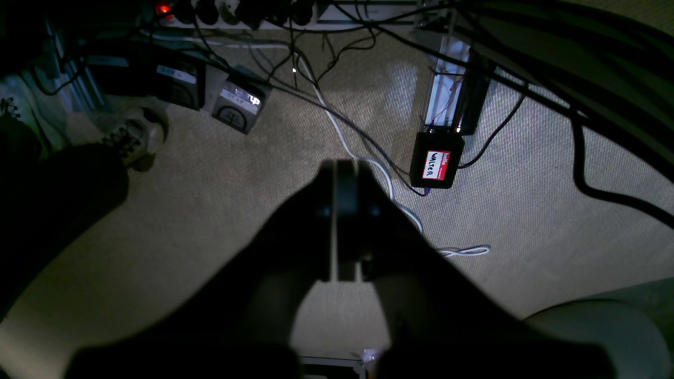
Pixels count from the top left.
Input: Does point (176, 298) or point (319, 134) sit farther from the camera?
A) point (319, 134) B) point (176, 298)
Output: B
Input: Does point (490, 83) or point (136, 205) sit farther from the camera?
A) point (136, 205) B) point (490, 83)
Output: A
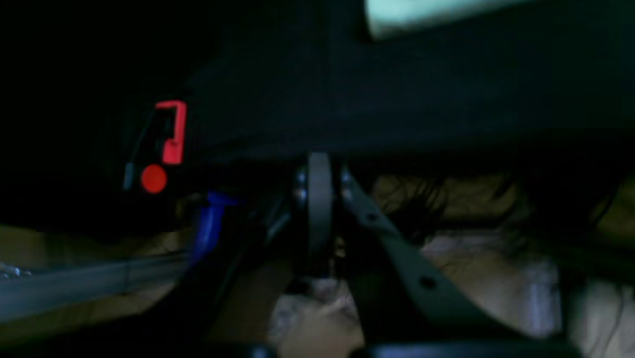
Input: Does point (511, 275) or point (572, 48) sit farther from the camera?
A) point (572, 48) B) point (511, 275)
Output: B
Input: Does point (54, 284) or point (217, 160) sit farther from the camera?
A) point (217, 160) B) point (54, 284)
Output: B
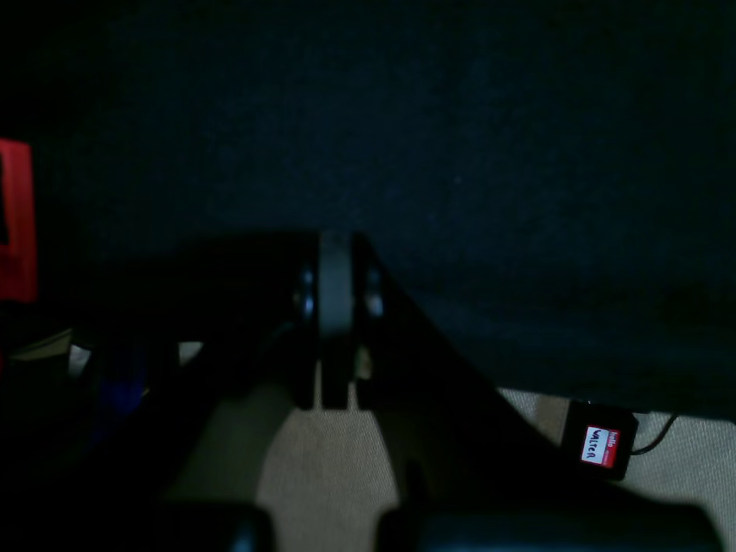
Input: Does point (41, 62) or point (570, 27) sit farther from the camera?
A) point (570, 27) B) point (41, 62)
Output: B
